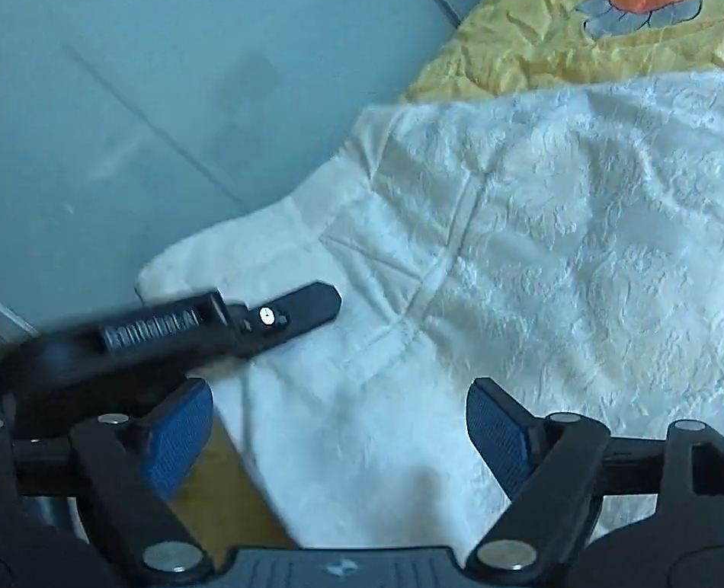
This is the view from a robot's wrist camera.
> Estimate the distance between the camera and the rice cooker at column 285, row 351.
I can't find the rice cooker in this picture.
